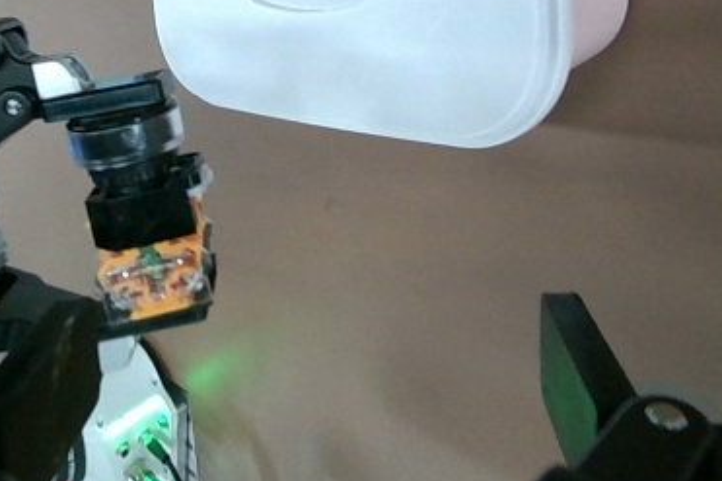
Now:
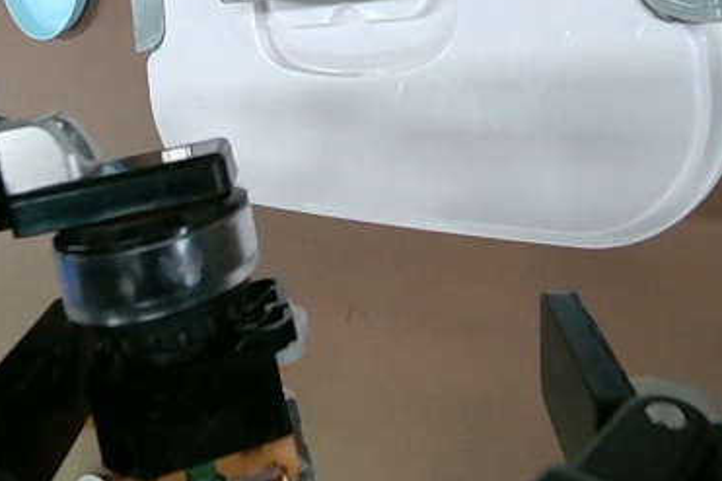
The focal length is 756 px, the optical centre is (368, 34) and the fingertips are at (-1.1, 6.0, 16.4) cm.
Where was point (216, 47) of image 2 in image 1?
out of view
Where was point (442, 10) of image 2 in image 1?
out of view
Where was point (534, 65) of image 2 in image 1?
[430, 9]
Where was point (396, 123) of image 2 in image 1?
[336, 50]
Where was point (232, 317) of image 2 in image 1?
[165, 169]
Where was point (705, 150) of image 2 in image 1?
[544, 77]
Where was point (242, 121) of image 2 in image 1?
[225, 45]
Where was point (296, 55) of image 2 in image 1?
out of view
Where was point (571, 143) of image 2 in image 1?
[453, 68]
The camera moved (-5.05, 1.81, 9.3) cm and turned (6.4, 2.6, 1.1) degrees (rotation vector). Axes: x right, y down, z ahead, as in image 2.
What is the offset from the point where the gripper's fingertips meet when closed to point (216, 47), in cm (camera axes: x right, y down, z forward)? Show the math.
In image 1: out of view, so can't triangulate
Depth: about 41.3 cm
Right of the camera = (x - centre x) * depth / focal length = (216 - 368) * 41.3 / 756 = -8.3 cm
Down from the camera = (y - centre y) * depth / focal length = (47 - 34) * 41.3 / 756 = 0.7 cm
Offset = (right, down, depth) - fingertips = (-8.3, 0.7, 41.3) - (-1.1, 6.0, 16.4) = (-7.2, -5.3, 24.9) cm
Would the fingertips close on that exact spot? no
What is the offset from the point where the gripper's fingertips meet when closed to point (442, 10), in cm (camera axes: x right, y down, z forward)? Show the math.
In image 1: out of view, so can't triangulate
Depth: about 32.2 cm
Right of the camera = (x - centre x) * depth / focal length = (442 - 368) * 32.2 / 756 = 3.2 cm
Down from the camera = (y - centre y) * depth / focal length = (10 - 34) * 32.2 / 756 = -1.0 cm
Offset = (right, down, depth) - fingertips = (3.2, -1.0, 32.2) - (-1.1, 6.0, 16.4) = (4.3, -7.0, 15.8) cm
Would the fingertips close on that exact spot? no
